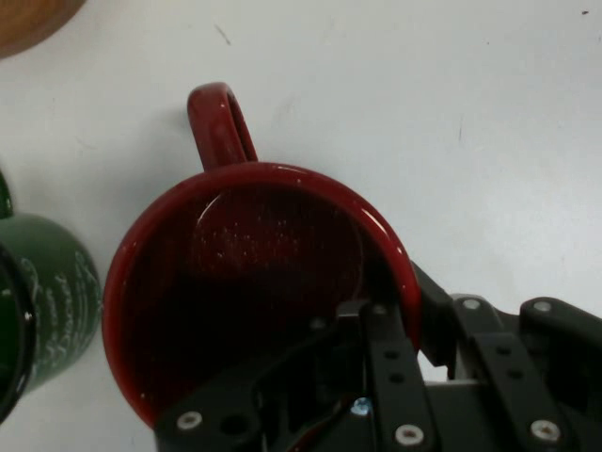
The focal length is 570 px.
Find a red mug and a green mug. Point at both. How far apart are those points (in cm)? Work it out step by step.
Red mug: pixel (251, 250), depth ≈ 22.7 cm
Green mug: pixel (51, 300), depth ≈ 21.9 cm
Difference across the image ≈ 7.8 cm
Depth difference = 22.7 − 21.9 = 0.8 cm
Total distance = √(difference across the image² + depth difference²) = √(7.8² + 0.8²) = 7.8 cm
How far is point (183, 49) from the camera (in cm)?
26.6
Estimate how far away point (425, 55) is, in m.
0.262
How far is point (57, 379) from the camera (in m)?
0.275
